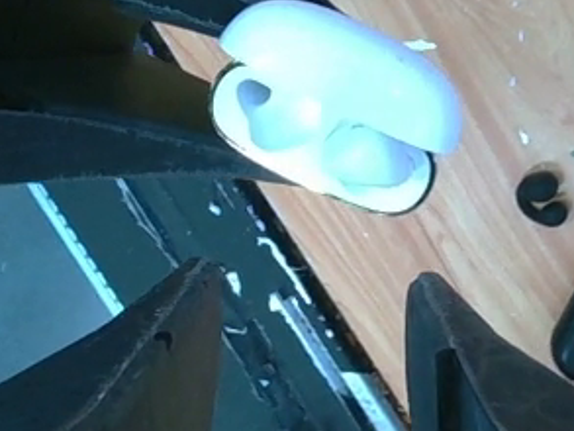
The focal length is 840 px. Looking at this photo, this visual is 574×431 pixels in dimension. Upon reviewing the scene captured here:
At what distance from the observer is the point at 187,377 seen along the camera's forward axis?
0.122m

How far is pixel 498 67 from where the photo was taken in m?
0.372

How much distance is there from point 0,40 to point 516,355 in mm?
136

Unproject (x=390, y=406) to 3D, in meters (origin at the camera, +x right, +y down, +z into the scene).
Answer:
(0.059, 0.107, 0.474)

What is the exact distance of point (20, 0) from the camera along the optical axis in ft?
0.606

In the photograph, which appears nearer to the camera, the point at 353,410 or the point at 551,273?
the point at 551,273

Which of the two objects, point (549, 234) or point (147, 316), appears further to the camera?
point (549, 234)

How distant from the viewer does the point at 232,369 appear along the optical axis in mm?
500

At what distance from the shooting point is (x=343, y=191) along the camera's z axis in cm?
18.5

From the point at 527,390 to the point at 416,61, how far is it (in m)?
0.090

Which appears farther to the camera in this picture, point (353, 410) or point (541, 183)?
point (353, 410)

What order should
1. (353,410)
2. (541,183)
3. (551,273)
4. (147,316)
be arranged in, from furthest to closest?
(353,410), (551,273), (541,183), (147,316)

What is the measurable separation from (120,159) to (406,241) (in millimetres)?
257

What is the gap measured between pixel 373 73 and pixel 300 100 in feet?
0.084

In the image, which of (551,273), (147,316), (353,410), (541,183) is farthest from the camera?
(353,410)

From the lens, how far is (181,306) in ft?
0.399

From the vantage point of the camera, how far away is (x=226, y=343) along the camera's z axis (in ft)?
1.624

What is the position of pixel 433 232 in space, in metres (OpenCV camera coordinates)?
(0.074, 0.008, 0.416)

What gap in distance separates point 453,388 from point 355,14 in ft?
1.066

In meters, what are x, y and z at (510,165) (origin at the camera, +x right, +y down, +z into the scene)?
(0.105, -0.023, 0.386)

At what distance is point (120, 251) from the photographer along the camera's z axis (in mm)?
506

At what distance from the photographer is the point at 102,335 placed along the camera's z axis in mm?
111

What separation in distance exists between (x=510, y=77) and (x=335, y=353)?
0.603ft
